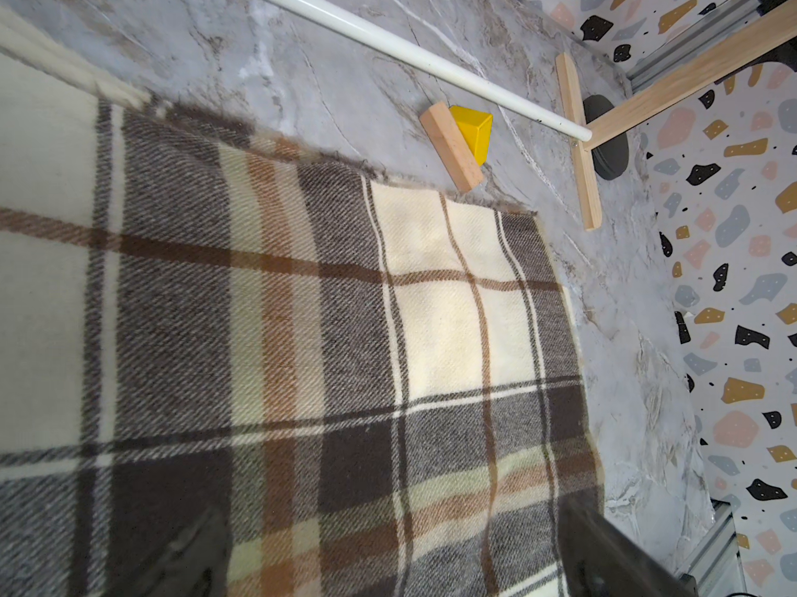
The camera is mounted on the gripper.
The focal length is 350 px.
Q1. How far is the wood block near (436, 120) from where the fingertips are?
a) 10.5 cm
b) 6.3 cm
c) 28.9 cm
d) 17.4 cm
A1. c

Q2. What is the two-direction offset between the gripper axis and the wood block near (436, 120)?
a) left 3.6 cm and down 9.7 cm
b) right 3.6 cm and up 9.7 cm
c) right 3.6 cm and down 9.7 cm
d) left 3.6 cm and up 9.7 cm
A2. b

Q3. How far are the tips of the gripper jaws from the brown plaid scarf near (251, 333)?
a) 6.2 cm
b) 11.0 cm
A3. b

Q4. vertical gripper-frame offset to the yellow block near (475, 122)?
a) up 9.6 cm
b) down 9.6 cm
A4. a

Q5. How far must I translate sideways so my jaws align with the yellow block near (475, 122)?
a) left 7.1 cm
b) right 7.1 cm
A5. b

